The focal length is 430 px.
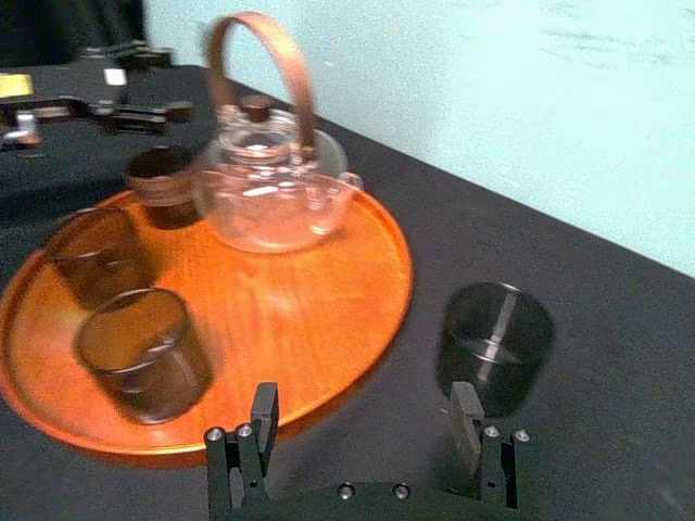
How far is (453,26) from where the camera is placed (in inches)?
16.59

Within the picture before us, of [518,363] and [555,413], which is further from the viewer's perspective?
[555,413]

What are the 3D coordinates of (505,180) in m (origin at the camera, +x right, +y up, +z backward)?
(0.171, 0.095, -0.470)

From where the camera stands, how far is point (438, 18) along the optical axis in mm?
429

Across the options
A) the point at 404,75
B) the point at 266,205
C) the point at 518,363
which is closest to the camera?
the point at 518,363

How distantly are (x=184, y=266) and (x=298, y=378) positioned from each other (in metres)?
0.166

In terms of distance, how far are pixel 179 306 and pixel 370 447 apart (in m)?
0.148

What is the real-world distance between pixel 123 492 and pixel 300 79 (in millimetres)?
288

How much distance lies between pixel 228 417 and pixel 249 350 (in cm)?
5.4

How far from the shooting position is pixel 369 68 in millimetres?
530

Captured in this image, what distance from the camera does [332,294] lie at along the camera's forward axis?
35.5 cm

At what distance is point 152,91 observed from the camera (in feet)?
2.423

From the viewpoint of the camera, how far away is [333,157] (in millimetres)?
378

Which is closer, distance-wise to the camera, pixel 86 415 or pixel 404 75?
pixel 86 415

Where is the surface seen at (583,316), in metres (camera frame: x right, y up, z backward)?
(0.182, -0.038, -0.330)

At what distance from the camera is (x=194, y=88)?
29.35 inches

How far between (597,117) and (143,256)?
0.408 meters

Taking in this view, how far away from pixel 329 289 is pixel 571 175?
261mm

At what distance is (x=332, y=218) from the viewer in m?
0.370

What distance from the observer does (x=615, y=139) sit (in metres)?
0.367

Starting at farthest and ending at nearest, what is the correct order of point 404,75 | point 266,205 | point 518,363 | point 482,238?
point 404,75
point 482,238
point 266,205
point 518,363

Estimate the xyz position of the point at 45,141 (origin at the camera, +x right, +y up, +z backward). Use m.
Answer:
(-0.435, 0.180, -0.605)
